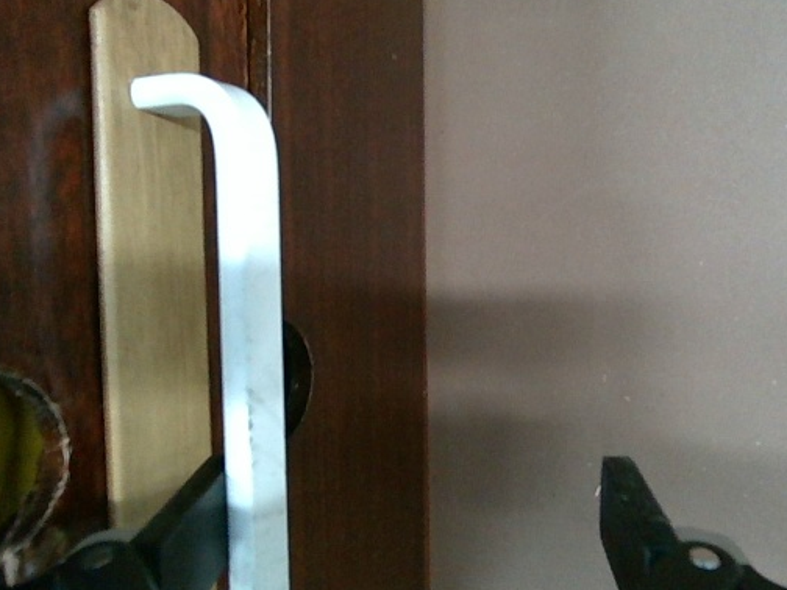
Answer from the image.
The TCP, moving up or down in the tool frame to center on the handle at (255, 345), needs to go 47mm up.
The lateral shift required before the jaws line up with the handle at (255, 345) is 33mm to the left.
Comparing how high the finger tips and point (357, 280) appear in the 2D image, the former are lower.
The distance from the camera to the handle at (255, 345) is 129mm.
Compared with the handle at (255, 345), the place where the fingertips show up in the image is lower.
